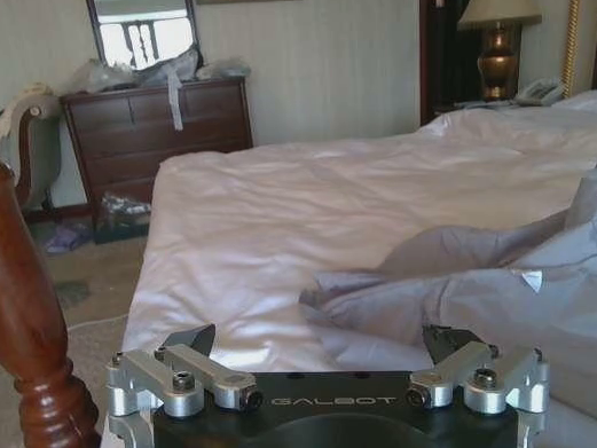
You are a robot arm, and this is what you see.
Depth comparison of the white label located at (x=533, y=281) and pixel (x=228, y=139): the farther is pixel (x=228, y=139).
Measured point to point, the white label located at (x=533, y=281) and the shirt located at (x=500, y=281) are 0.04 meters apart.
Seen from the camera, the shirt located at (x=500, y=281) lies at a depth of 0.49 meters.
